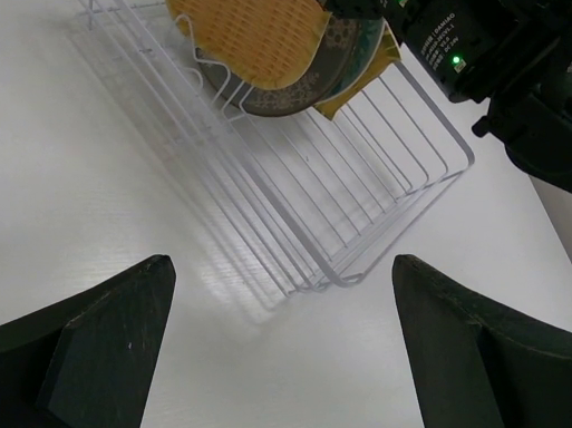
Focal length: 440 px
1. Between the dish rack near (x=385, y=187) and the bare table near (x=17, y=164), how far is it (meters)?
0.42
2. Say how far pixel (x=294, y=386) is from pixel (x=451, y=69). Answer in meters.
0.30
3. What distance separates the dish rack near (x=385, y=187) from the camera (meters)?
0.59
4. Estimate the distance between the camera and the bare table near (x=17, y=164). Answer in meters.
0.37
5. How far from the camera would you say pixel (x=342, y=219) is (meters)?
0.53
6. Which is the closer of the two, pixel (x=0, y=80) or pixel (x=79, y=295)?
pixel (x=79, y=295)
